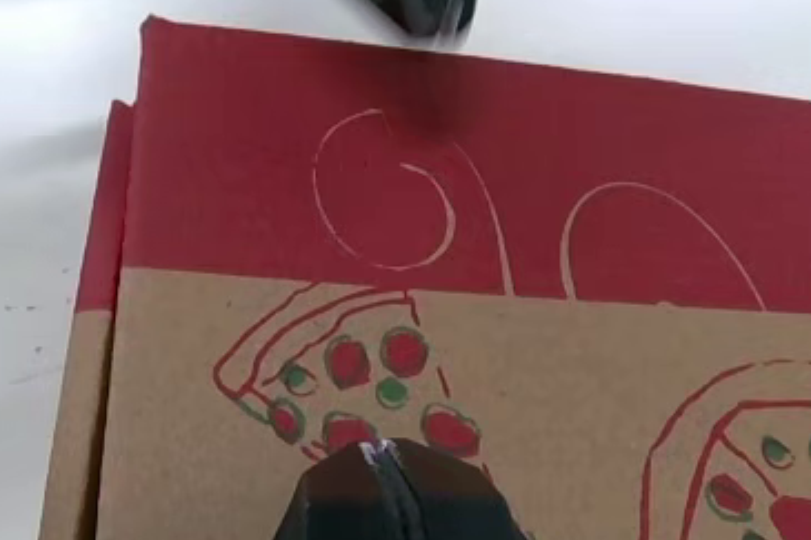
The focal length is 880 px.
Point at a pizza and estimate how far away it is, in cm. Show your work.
Position in the image: (338, 367)
Endpoints: (214, 372), (443, 372)
Span in the image = 443 − 214 = 229 px
True span ≈ 3.0 cm
Distance = focal length × true span ÷ span in the image = 880 × 3.0 ÷ 229 = 11.5 cm
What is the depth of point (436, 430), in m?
0.11
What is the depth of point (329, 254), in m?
0.12
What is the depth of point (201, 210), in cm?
12.4
